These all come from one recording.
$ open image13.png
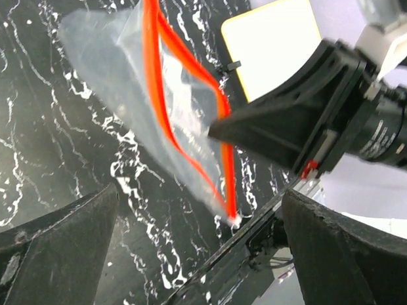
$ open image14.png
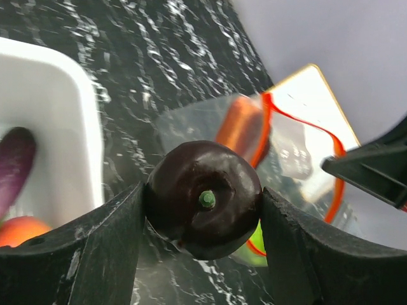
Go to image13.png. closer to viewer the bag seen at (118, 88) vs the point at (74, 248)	The point at (74, 248)
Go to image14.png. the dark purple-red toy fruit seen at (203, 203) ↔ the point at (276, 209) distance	3.3 centimeters
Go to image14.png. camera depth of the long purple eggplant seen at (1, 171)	29.2 centimeters
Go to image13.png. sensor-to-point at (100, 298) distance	34.4 centimeters
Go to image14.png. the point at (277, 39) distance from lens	82.6 centimeters
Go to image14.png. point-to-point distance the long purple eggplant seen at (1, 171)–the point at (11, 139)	4.0 centimeters
